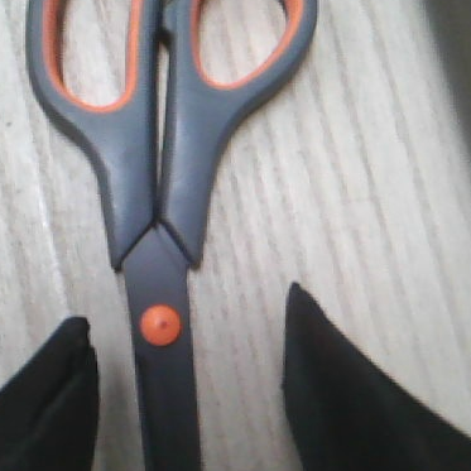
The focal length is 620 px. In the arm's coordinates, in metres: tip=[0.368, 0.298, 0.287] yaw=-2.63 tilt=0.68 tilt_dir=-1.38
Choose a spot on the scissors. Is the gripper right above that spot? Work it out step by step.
Scissors: pixel (154, 215)
Where the gripper would land: (159, 361)
Offset right in the picture ~ -0.001 m
Offset up in the picture ~ 0.036 m
Picture right, in the arm's axes = (cos(yaw), sin(yaw)) = (cos(-2.63), sin(-2.63)) = (-0.872, -0.490)
Picture up, in the arm's axes = (-sin(yaw), cos(yaw)) = (0.490, -0.872)
Move = offset right * picture right + offset up * picture up = -0.001 * (-0.872, -0.490) + 0.036 * (0.490, -0.872) = (0.019, -0.031) m
Target = tip + move = (0.368, 0.298) + (0.019, -0.031) = (0.387, 0.267) m
Length of the move = sqrt(0.019**2 + (-0.031)**2) = 0.036 m
Lined up (within 0.02 m)? 0.036 >= 0.02, so no
